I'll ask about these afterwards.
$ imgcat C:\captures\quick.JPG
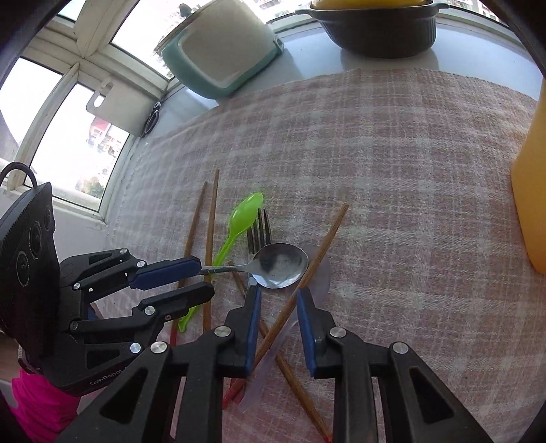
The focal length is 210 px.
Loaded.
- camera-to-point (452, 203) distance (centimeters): 10
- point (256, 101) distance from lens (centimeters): 23
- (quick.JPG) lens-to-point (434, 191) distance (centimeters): 11
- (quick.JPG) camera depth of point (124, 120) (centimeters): 44
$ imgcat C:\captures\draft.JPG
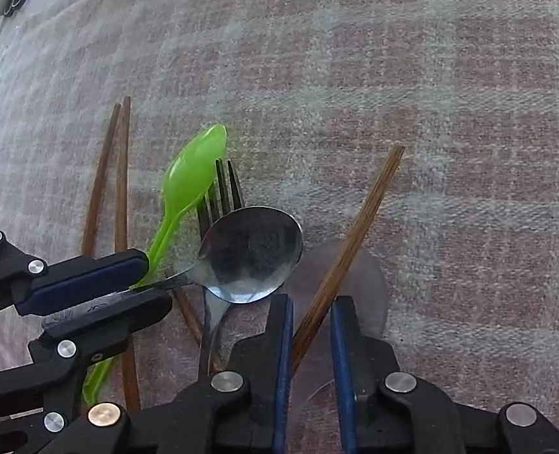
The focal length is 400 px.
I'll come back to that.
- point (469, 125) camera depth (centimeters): 12
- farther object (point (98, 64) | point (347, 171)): point (98, 64)
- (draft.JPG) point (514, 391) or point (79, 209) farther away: point (79, 209)
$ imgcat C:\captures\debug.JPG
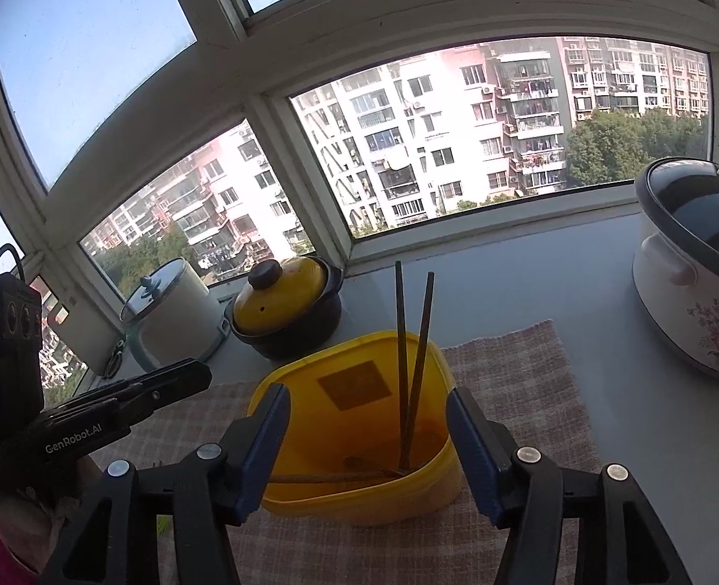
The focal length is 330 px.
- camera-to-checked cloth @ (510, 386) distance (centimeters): 30
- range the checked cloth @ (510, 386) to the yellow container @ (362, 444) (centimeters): 16
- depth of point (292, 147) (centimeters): 45
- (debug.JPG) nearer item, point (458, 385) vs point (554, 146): point (458, 385)
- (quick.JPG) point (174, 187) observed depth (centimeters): 28
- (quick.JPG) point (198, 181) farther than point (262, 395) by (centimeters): 11
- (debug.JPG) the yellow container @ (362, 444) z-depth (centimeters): 31
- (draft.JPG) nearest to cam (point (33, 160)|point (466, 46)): point (466, 46)
